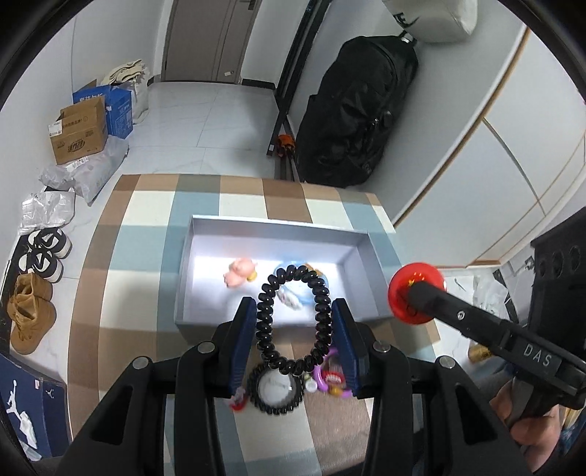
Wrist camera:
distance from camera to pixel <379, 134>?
0.433 meters.
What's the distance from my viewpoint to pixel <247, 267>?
0.217 meters.
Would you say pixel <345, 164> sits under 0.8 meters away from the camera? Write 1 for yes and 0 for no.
1
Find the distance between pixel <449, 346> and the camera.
0.779 meters.
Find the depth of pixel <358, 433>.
0.160 meters.
